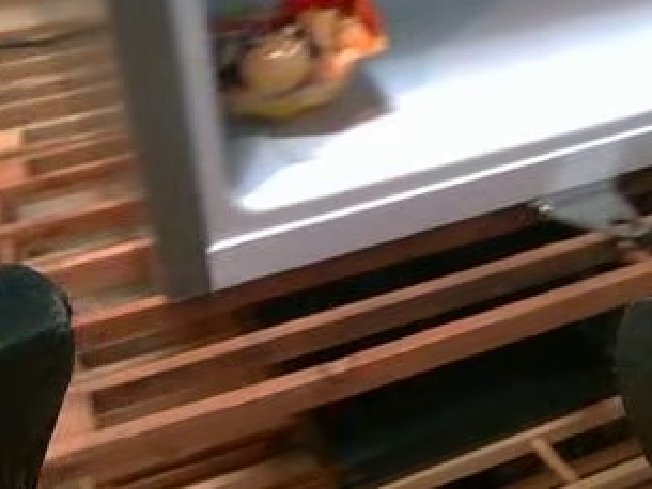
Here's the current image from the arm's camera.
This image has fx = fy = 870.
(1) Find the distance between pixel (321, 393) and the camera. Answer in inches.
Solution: 12.8
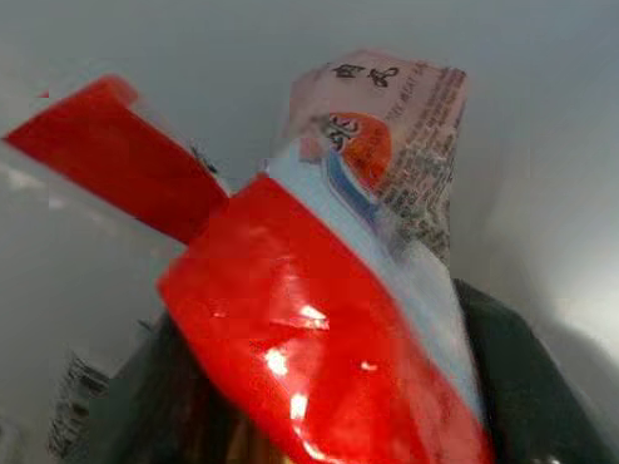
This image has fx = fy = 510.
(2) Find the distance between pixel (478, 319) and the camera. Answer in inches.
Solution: 2.8
